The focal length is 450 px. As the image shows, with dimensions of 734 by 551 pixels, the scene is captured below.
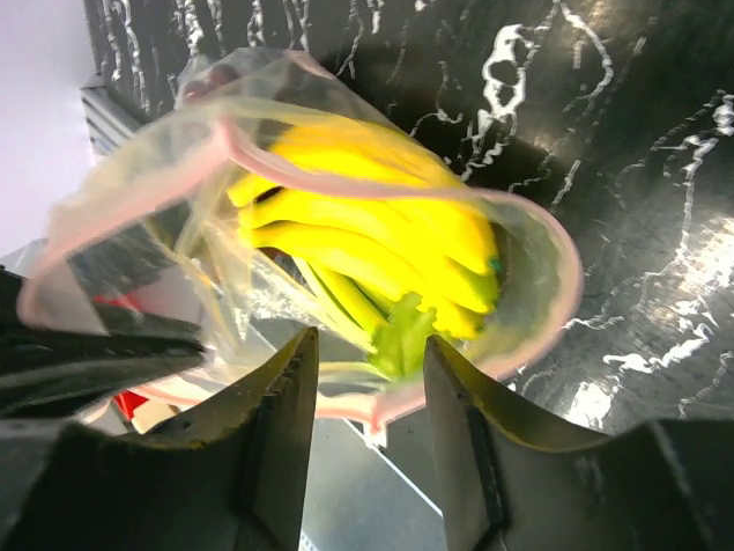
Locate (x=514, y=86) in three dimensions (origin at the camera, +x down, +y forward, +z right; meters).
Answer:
(-0.094, 0.224, 0.074)

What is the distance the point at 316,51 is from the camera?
307mm

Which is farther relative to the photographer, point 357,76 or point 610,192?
point 357,76

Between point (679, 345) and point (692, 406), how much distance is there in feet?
0.111

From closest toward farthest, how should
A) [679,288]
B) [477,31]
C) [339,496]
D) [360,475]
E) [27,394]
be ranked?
[27,394] < [679,288] < [477,31] < [360,475] < [339,496]

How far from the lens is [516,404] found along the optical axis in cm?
8.6

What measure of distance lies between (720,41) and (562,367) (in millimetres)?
173

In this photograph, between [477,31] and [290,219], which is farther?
[290,219]

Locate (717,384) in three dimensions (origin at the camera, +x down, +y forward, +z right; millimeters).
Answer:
(52, 209, 166)

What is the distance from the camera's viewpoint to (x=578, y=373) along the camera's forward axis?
0.258 metres

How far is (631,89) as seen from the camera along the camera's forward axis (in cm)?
19.0

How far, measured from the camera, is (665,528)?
31mm

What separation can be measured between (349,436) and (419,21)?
0.377m

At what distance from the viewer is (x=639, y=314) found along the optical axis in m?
0.222

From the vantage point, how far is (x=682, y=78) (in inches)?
6.98

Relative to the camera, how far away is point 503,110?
0.763ft
